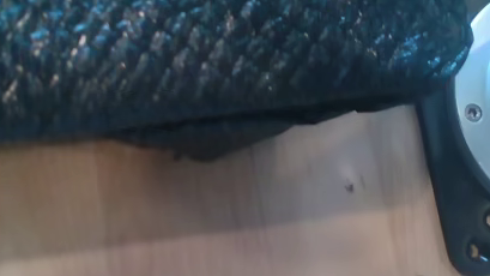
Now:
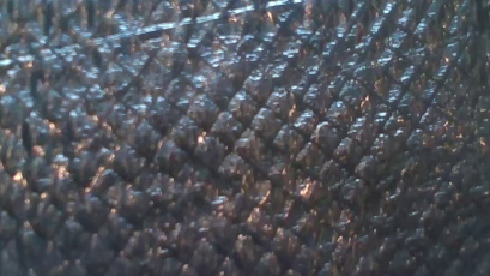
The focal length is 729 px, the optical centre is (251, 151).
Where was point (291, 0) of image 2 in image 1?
out of view
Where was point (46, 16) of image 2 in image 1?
out of view
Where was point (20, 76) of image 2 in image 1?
out of view
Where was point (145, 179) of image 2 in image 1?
out of view
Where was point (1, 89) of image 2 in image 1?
out of view
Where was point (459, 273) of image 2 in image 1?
[189, 61]
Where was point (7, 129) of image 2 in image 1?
out of view
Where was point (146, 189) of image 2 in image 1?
out of view
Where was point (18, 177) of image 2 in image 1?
out of view
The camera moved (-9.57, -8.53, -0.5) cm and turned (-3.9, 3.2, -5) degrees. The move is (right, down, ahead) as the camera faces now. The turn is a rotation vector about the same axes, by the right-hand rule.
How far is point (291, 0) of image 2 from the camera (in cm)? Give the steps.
Match in image 1: out of view, so can't triangulate
Depth ≈ 23.6 cm
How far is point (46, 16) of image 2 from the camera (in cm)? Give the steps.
Match in image 1: out of view, so can't triangulate
Depth ≈ 21.7 cm
